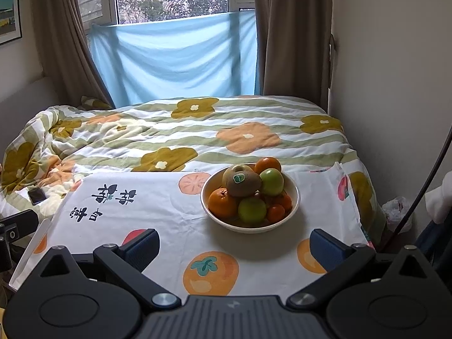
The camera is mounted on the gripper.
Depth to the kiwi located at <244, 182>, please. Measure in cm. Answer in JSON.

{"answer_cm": 41.7}

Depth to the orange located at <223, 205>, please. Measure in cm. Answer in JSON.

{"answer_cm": 42.5}

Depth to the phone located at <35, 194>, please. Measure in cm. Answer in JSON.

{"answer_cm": 79.8}

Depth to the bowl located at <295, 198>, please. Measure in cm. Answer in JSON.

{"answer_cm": 45.8}

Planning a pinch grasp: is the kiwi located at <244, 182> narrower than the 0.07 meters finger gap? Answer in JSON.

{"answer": true}

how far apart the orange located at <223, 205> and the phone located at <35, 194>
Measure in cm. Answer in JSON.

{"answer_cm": 96.2}

